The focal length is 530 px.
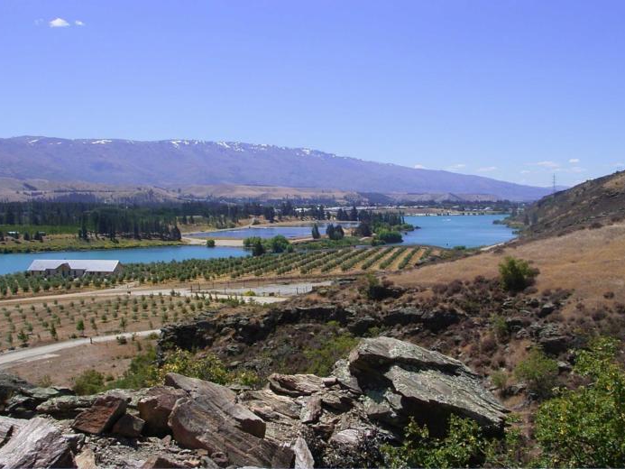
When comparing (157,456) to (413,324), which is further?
(413,324)

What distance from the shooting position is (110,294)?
66446 mm

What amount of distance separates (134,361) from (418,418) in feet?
84.1

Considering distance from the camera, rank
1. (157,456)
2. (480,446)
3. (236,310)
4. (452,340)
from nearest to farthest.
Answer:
(157,456) → (480,446) → (452,340) → (236,310)

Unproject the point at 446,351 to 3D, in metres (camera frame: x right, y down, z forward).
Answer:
(6.78, 5.91, 26.80)

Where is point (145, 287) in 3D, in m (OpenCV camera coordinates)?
(-22.93, 7.27, 72.41)

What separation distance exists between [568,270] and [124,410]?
98.3ft

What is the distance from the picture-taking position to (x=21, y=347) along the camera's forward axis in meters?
39.9

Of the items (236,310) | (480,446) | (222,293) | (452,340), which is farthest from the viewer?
(222,293)

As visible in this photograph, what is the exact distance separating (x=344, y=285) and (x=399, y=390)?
27.1 m

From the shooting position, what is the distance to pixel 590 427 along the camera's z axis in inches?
363

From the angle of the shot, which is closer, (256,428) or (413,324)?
(256,428)

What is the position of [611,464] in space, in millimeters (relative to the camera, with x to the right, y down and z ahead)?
(5108, 3946, 9116)

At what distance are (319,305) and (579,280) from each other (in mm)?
15390

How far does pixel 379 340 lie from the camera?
47.2ft

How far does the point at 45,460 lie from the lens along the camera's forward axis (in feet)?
26.9

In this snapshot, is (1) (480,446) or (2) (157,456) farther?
(1) (480,446)

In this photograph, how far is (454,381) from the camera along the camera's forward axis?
13379 mm

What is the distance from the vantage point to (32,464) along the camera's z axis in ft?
26.5

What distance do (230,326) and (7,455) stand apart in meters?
25.6

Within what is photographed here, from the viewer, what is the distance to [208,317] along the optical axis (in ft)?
117

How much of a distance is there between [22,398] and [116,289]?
6239 cm

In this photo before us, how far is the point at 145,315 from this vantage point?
50.6 meters
